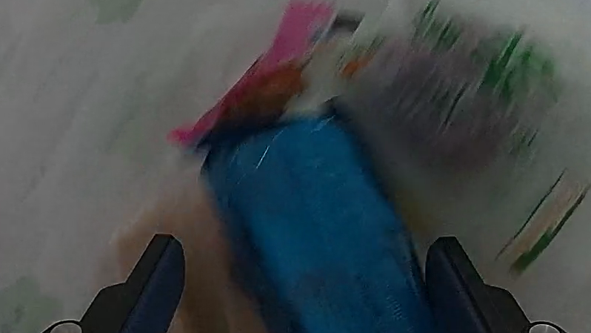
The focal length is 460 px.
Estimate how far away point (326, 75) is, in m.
0.13
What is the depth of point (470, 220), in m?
0.12
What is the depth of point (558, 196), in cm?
10.8
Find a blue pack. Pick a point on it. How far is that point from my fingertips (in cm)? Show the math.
Where the fingertips would meet: at (306, 249), depth ≈ 12.9 cm
Blue pack: at (323, 248), depth ≈ 11.1 cm
Ahead = object depth - fingertip depth = 11.1 - 12.9 = -1.8 cm
Right of the fingertips ≈ 0.4 cm
Down from the fingertips ≈ -0.6 cm
Total distance = sqrt(ahead^2 + right^2 + down^2) = sqrt((-1.8)^2 + 0.4^2 + (-0.6)^2) = 1.9 cm
